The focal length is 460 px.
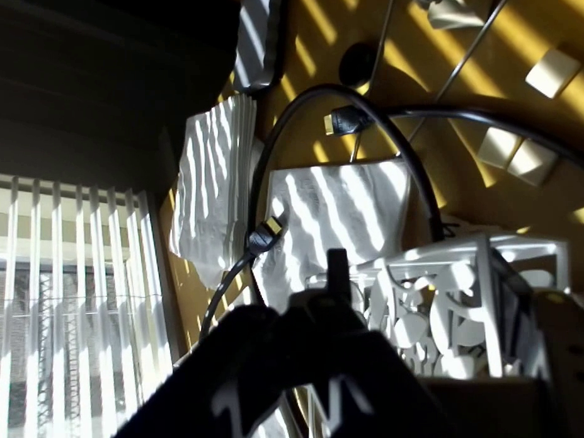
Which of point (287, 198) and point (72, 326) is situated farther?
point (72, 326)

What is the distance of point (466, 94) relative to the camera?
26.0cm

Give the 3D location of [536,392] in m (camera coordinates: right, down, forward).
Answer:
(0.049, 0.035, 0.089)

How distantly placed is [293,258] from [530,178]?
0.633ft

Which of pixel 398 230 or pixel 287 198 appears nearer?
pixel 398 230

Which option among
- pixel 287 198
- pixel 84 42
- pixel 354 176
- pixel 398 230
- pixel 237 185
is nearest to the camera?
pixel 398 230

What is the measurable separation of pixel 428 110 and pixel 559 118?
7.6 cm

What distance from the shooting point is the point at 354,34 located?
1.139 ft

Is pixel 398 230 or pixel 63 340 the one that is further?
pixel 63 340

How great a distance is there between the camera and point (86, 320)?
1.694 feet

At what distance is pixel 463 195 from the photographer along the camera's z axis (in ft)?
0.830

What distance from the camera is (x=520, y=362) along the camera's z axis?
12.5 cm

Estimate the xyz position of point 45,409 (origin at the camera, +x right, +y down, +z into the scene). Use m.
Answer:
(-0.227, 0.177, 0.448)

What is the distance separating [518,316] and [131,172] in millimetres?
639

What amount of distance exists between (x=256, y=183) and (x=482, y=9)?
0.233 m

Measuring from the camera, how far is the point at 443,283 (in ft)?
0.664

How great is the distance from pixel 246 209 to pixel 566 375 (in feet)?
1.178

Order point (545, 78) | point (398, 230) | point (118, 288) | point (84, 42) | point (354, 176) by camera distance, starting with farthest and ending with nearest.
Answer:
point (84, 42), point (118, 288), point (354, 176), point (398, 230), point (545, 78)

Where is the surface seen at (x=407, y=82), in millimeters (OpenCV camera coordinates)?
(76, -89, 298)

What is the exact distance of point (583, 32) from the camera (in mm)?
209

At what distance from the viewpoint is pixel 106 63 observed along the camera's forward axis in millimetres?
852

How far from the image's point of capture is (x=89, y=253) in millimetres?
573

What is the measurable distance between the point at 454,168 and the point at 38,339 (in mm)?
439
